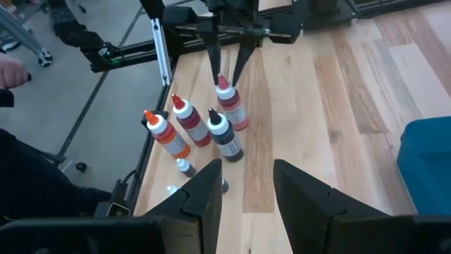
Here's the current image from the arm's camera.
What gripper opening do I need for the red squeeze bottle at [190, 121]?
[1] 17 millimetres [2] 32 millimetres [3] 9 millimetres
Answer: [2] 32 millimetres
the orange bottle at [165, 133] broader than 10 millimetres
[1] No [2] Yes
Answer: [2] Yes
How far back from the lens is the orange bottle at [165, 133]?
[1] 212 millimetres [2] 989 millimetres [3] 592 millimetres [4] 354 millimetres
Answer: [4] 354 millimetres
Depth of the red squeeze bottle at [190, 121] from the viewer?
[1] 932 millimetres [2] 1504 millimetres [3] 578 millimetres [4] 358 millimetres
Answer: [4] 358 millimetres
